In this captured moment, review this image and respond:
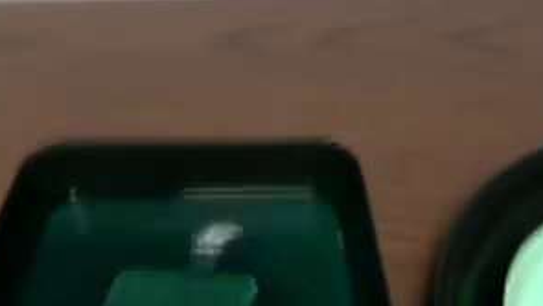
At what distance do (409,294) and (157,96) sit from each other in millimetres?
237

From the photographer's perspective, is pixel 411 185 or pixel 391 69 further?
pixel 391 69

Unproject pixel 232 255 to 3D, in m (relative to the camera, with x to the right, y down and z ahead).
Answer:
(-0.022, 0.055, 0.324)

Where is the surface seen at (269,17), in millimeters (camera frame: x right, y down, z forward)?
(-3, -124, 551)

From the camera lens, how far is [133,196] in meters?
0.36

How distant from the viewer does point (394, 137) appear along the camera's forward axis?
0.41m

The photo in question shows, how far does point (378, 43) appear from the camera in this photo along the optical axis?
514 millimetres

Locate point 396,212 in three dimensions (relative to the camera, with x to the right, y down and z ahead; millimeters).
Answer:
(72, 35, 355)

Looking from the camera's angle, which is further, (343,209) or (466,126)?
(466,126)

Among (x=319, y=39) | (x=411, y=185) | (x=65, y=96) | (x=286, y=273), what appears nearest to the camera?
(x=286, y=273)

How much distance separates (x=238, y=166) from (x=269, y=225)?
3.8 centimetres

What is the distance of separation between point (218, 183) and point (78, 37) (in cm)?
24.6

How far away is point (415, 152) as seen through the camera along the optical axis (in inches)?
15.77

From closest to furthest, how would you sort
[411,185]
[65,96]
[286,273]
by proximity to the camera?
[286,273] → [411,185] → [65,96]

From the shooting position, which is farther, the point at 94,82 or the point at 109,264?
the point at 94,82

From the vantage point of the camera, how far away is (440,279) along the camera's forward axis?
12.00 inches

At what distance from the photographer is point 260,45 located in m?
0.51

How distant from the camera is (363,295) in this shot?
298 mm

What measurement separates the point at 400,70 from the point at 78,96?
0.25m

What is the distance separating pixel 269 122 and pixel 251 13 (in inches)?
6.73

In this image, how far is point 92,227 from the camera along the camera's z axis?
336 mm

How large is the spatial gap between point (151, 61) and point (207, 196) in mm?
175

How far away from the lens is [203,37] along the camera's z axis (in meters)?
0.52
